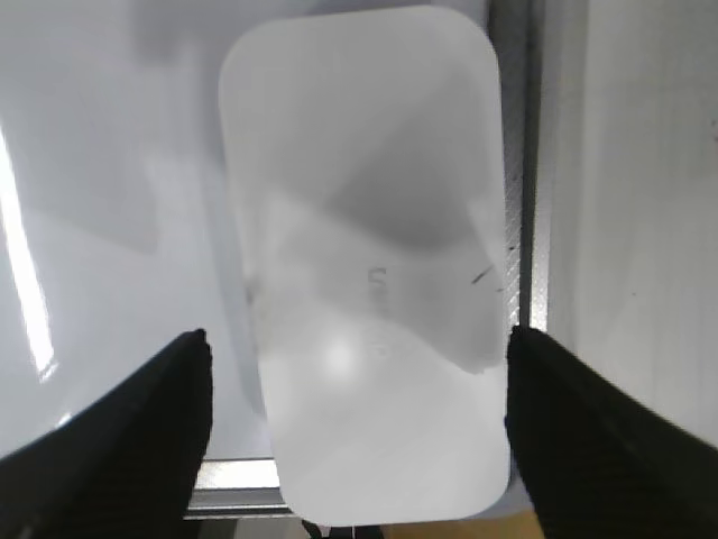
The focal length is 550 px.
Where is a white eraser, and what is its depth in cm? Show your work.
Location: (365, 258)
Endpoints: (244, 277), (505, 257)
Size in pixels = √((505 − 244)² + (277 − 257)²) = 262 px
True size ≈ 6.0 cm
Distance = focal length × true size ÷ size in pixels = 550 × 6.0 ÷ 262 = 12.6 cm
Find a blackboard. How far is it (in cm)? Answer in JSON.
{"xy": [101, 225], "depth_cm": 15.8}
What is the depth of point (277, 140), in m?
0.121
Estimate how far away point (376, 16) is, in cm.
11.9
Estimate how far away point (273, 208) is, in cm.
12.4
